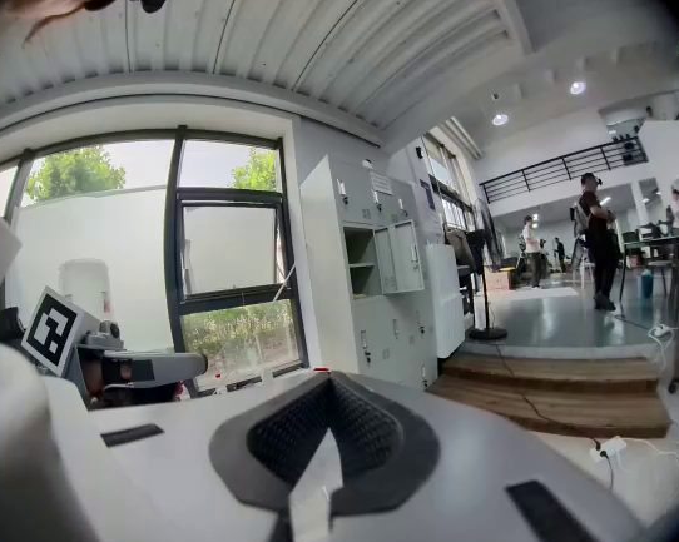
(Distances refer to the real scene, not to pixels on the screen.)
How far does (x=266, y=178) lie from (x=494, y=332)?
2.712 meters

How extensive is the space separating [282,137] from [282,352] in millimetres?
2086

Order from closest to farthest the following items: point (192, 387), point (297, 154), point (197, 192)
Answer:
1. point (192, 387)
2. point (197, 192)
3. point (297, 154)

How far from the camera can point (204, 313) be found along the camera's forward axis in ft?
3.896

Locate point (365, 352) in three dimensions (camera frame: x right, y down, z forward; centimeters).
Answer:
(14.9, 46.1, 101.4)

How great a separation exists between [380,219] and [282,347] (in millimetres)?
1301

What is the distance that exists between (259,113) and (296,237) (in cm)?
116.7

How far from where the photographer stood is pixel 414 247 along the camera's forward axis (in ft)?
3.551

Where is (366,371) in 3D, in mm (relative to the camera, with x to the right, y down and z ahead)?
(158, 572, 998)

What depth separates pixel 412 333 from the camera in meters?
1.286

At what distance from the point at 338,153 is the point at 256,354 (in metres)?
2.055

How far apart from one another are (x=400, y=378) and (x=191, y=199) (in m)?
2.017

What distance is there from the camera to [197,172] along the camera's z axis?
1250mm

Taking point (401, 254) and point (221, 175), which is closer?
point (401, 254)

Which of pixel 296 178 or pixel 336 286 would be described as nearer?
pixel 336 286

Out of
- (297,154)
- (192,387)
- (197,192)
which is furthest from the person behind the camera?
(297,154)

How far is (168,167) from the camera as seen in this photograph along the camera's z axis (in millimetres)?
1058

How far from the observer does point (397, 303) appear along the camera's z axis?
1.229 metres

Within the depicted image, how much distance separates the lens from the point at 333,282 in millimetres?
1109

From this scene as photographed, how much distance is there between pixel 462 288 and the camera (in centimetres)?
225.4

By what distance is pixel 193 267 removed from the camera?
3.985ft

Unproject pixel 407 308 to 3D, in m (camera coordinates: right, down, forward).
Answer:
(0.484, 0.263, 1.286)
